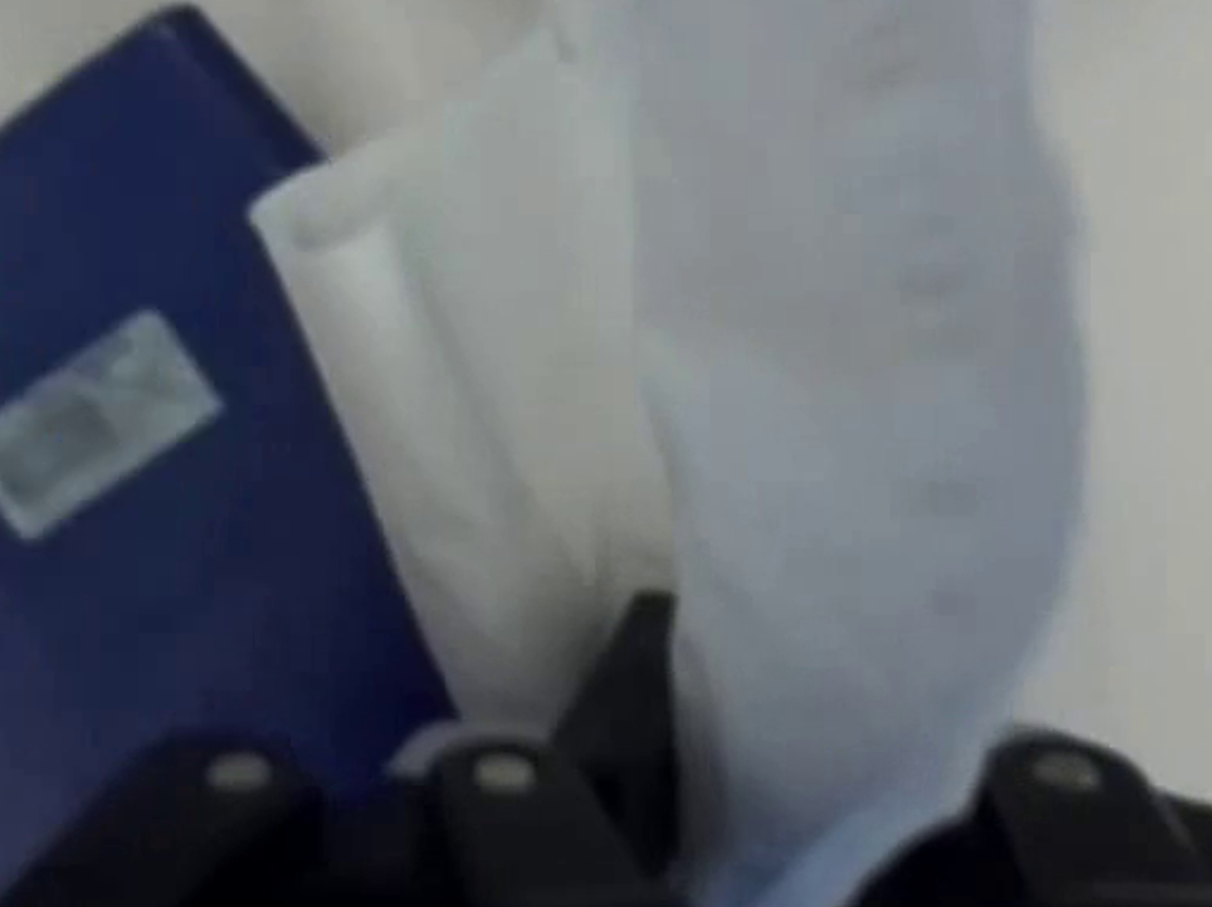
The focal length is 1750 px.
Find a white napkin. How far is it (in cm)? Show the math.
Pixel: (679, 289)
Edge pixels: (543, 22), (1053, 594)
Apparent size = sqrt((1053 - 543)^2 + (594 - 22)^2) = 766 px
Actual size ≈ 6.5 cm
Depth = focal length * actual size / apparent size = 1750 * 6.5 / 766 = 14.8 cm
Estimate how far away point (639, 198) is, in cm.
14.3
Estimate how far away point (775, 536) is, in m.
0.139
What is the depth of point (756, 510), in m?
0.140
